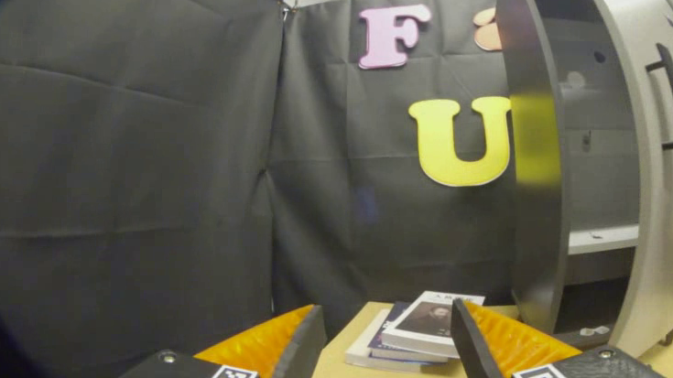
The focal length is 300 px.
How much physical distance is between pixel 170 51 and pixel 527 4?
3.111 ft

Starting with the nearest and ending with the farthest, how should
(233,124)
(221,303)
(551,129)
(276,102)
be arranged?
(551,129) → (221,303) → (233,124) → (276,102)

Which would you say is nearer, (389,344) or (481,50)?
(389,344)

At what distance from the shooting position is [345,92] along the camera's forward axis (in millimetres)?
1066

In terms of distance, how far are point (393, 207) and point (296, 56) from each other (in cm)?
80.5

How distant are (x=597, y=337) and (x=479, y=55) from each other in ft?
3.547

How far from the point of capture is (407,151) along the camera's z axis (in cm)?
97.6

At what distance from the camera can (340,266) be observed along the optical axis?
3.536ft

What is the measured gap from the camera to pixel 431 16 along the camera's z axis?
0.964 m

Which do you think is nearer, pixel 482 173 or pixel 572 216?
pixel 572 216

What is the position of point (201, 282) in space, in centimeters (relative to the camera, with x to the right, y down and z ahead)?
(-42.4, 32.6, 79.6)

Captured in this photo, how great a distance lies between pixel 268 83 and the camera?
1.135 meters

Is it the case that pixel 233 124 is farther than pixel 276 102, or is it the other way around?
pixel 276 102

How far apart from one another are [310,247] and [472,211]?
609 millimetres

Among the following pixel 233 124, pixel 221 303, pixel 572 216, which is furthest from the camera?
pixel 233 124

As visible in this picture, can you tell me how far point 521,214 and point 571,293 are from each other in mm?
282

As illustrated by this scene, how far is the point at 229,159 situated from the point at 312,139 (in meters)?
0.324

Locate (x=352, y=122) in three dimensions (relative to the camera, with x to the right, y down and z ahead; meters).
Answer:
(0.054, -0.279, 1.051)

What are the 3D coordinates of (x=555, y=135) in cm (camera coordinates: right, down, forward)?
(33.9, -9.2, 35.6)

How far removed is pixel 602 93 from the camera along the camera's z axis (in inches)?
20.04

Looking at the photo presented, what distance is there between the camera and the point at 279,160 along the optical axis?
1117mm

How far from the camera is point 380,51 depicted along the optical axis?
1037 millimetres

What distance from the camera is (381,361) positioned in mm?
569
